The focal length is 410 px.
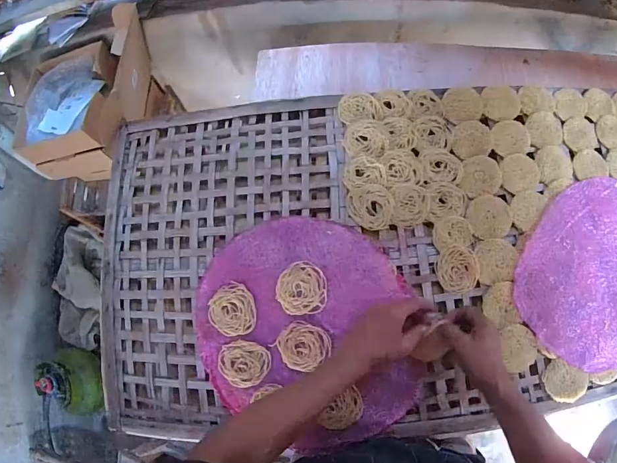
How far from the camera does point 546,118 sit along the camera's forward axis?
2.115 feet

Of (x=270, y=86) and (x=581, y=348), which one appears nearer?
(x=581, y=348)

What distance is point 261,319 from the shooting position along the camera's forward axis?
1.991 ft

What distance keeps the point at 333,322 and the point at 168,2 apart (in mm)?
785

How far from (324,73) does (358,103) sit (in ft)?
0.419

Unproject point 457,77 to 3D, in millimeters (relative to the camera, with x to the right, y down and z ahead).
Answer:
(285, -302, 721)

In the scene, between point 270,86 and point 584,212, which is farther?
point 270,86

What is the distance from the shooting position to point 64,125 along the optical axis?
33.78 inches

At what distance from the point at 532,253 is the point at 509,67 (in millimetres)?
414

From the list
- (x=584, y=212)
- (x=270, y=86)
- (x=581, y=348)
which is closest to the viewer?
(x=581, y=348)

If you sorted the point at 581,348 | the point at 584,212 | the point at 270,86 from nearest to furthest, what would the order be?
the point at 581,348, the point at 584,212, the point at 270,86

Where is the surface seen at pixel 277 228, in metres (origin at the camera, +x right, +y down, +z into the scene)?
(-0.049, -0.004, 0.650)

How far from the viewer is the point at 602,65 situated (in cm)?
68.3

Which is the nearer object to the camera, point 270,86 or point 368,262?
point 368,262

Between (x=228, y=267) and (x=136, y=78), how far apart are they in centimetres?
50.5

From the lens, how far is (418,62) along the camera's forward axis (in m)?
0.760

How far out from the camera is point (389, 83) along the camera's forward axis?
752 mm

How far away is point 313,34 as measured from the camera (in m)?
0.875

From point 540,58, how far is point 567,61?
7.1 centimetres

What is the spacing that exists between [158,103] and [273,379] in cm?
77.9

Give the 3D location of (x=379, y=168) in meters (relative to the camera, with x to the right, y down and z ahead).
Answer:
(0.119, -0.106, 0.674)

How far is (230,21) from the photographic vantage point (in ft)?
2.802

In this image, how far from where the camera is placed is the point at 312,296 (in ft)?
1.998
